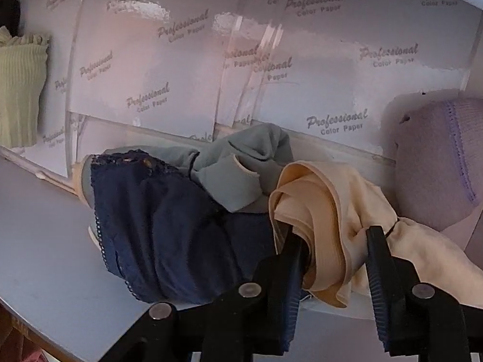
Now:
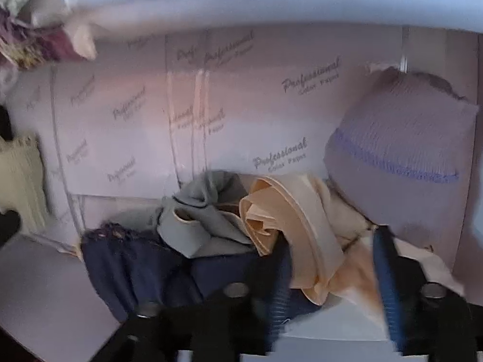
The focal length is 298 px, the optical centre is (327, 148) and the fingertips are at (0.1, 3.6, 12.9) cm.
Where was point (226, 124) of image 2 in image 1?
[290, 75]
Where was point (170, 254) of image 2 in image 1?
[208, 199]
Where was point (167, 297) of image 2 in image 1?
[195, 248]
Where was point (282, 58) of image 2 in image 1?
[366, 27]
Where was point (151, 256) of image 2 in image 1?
[187, 194]
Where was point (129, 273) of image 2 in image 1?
[152, 210]
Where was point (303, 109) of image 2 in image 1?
[372, 81]
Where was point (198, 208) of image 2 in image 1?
[258, 160]
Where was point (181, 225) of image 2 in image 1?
[239, 173]
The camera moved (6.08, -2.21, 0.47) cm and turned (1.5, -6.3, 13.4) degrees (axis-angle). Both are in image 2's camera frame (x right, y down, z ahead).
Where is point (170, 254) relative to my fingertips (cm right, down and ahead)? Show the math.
Same point in image 1: (208, 199)
Lens distortion: too large to triangulate
Depth by eye ≈ 16.8 cm
Right of the camera ≈ -10.4 cm
Down from the camera ≈ 7.0 cm
From the fingertips = (right, down, depth) − fingertips = (-10.4, 7.0, 16.8) − (0.1, 3.6, 12.9) = (-10.5, 3.4, 3.9) cm
Between the fingers? no
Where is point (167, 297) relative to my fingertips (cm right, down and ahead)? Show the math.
Same point in image 1: (195, 248)
Lens distortion: too large to triangulate
Depth by eye ≈ 15.8 cm
Right of the camera ≈ -10.6 cm
Down from the camera ≈ 9.9 cm
From the fingertips = (right, down, depth) − fingertips = (-10.6, 9.9, 15.8) − (0.1, 3.6, 12.9) = (-10.7, 6.3, 2.9) cm
Between the fingers? no
